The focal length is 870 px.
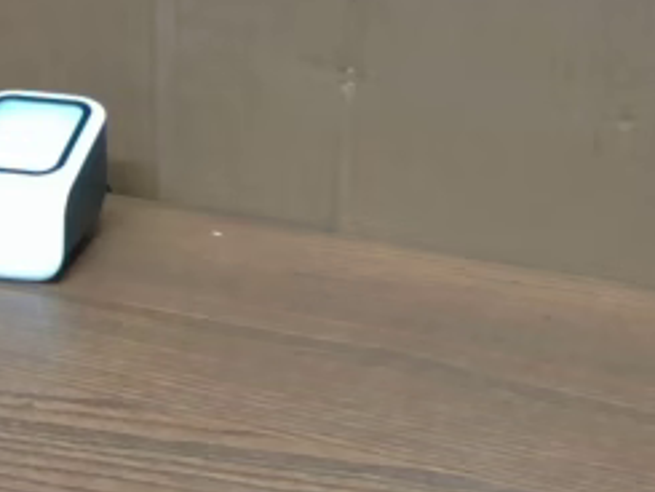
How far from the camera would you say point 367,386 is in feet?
1.55

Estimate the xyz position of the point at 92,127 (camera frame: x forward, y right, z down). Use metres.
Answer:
(0.585, -0.155, -0.078)

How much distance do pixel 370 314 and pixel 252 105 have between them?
0.19m

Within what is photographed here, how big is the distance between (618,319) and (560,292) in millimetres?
47

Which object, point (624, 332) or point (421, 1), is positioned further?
point (421, 1)

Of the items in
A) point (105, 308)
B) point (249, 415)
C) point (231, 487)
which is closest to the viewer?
point (231, 487)

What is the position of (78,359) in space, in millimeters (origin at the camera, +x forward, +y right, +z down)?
(477, -134, 62)

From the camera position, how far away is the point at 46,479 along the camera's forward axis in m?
0.39

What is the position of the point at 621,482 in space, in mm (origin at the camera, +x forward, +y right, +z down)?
(407, 142, 114)

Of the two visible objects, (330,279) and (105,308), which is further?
(330,279)

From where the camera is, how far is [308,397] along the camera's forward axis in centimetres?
45.7

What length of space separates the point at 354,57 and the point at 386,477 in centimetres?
31.6

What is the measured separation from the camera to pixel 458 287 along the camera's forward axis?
0.59 meters

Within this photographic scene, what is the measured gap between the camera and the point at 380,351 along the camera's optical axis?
50.6cm

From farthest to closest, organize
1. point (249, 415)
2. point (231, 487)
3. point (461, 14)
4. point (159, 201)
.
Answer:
point (159, 201), point (461, 14), point (249, 415), point (231, 487)

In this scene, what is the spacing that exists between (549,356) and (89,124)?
33.4 cm

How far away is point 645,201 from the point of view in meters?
0.58

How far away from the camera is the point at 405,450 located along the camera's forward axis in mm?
420

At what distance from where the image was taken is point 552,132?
58.6 cm

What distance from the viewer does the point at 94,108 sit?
1.971 feet

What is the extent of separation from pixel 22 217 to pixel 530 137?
0.34m

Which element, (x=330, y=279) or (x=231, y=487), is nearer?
(x=231, y=487)

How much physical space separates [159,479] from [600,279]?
0.36 m
